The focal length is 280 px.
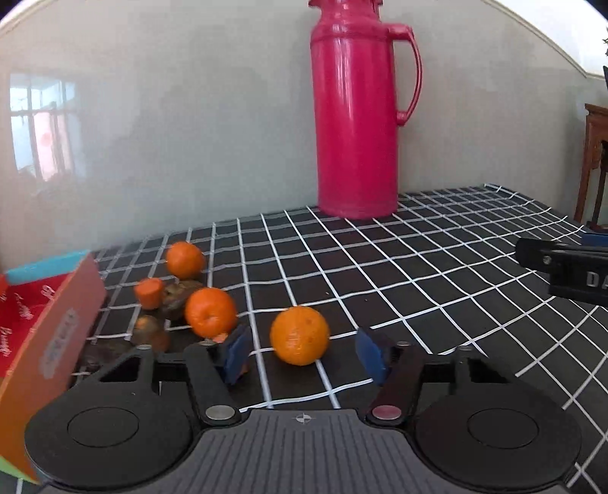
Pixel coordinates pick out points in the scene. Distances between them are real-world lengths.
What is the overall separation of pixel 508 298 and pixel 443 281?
7.1 centimetres

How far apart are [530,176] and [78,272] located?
104.5cm

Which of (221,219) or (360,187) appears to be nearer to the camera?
(360,187)

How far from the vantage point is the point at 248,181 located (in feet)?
1.504

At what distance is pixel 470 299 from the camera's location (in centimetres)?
22.8

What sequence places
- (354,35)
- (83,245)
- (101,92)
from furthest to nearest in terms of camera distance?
(83,245) > (101,92) > (354,35)

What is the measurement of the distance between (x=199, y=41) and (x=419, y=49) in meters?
0.413

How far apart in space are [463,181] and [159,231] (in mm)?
655

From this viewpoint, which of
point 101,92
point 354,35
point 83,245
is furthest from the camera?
point 83,245

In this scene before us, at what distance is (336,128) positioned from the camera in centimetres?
37.0

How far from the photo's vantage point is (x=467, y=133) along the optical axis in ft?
1.719

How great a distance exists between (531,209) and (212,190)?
1.986 feet

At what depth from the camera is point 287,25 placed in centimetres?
35.1

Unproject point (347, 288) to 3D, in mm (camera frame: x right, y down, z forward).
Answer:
(40, 24, 262)

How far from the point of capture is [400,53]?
41.2cm

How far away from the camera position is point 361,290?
0.255m

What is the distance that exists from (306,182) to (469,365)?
44.6 cm

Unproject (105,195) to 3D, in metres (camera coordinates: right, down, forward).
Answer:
(-0.340, -0.114, 0.393)

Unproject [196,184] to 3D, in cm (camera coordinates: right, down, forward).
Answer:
(-17.8, -12.9, 43.6)

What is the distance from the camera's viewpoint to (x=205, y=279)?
289 mm

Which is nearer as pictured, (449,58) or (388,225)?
(388,225)

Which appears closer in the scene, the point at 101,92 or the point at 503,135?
the point at 101,92

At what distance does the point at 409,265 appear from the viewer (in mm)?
287
